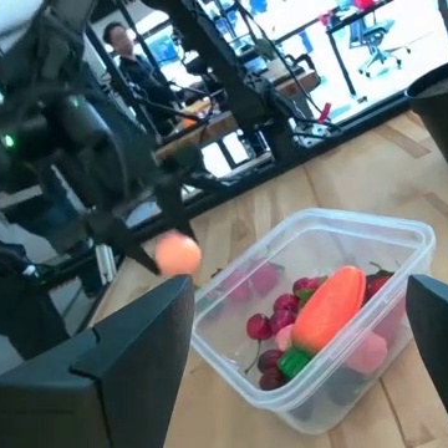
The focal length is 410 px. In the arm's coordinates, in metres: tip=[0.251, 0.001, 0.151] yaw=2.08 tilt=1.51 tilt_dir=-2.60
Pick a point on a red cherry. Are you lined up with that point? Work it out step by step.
Red cherry: pixel (259, 331)
Where the gripper would land, going straight down: below the picture
Error right in the picture ≈ -0.100 m
Error up in the picture ≈ 0.198 m
Picture right, in the arm's axes = (cos(yaw), sin(yaw)) = (cos(2.08), sin(2.08)) = (-0.487, 0.873)
Picture up, in the arm's axes = (-sin(yaw), cos(yaw)) = (-0.873, -0.487)
Move = error right · picture right + error up · picture up = -0.100 · (-0.487, 0.873) + 0.198 · (-0.873, -0.487) = (-0.124, -0.184) m
New position = tip + move = (0.251, 0.001) + (-0.124, -0.184) = (0.127, -0.183) m
Distance to move = √((-0.124)² + (-0.184)²) = 0.222 m
Lined up (within 0.02 m)? 0.222 ≥ 0.02, so no
